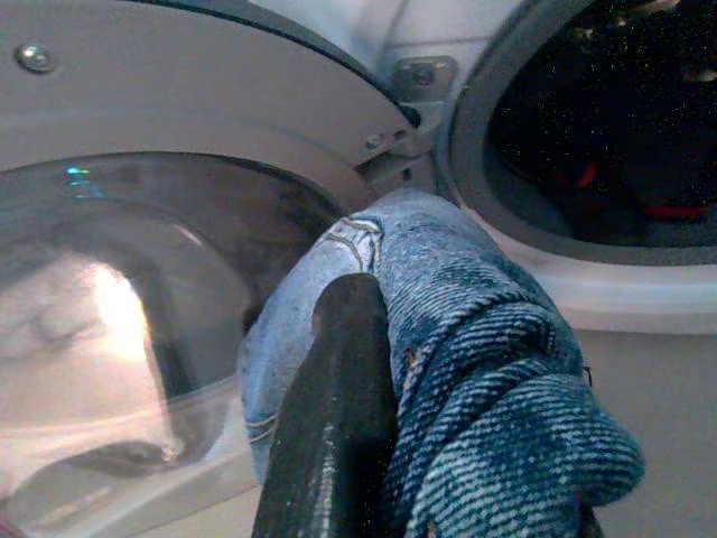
The camera sees point (x=72, y=123) at a depth of 17.3 centimeters.
The door hinge at (x=410, y=84) and point (x=402, y=262) sit about 19.6 centimeters from each other.
Of point (x=402, y=262) and point (x=422, y=124), the shallower in depth is point (x=402, y=262).
The z-distance from the camera to the door hinge at (x=410, y=84) is 25.7 centimeters.
Point (x=603, y=253) has a depth from the camera of 44.3 centimeters.
In this photo, of point (x=35, y=64) and point (x=511, y=203), the one closer to the camera is point (x=35, y=64).
The depth of point (x=322, y=35) is 22.6 centimeters.
